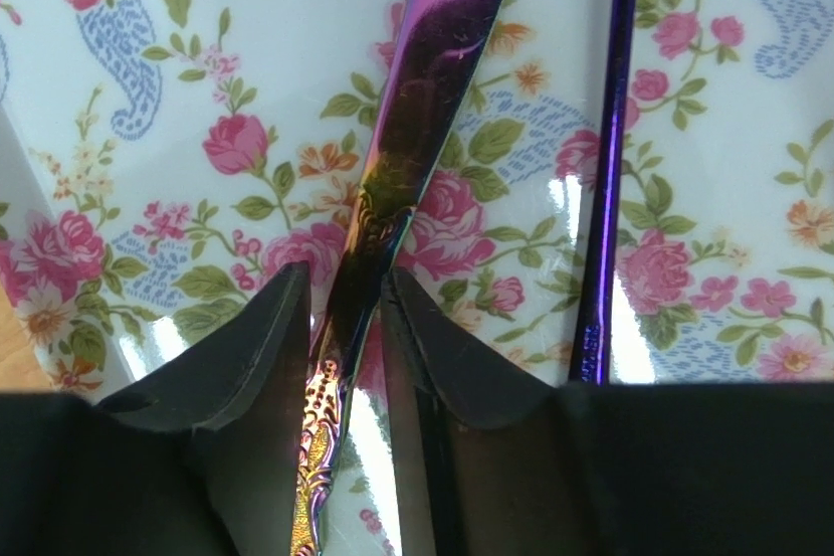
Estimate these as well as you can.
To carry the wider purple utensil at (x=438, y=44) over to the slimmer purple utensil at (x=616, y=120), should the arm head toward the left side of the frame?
No.
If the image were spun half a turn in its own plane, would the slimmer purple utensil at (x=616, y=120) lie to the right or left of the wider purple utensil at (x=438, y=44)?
Left.
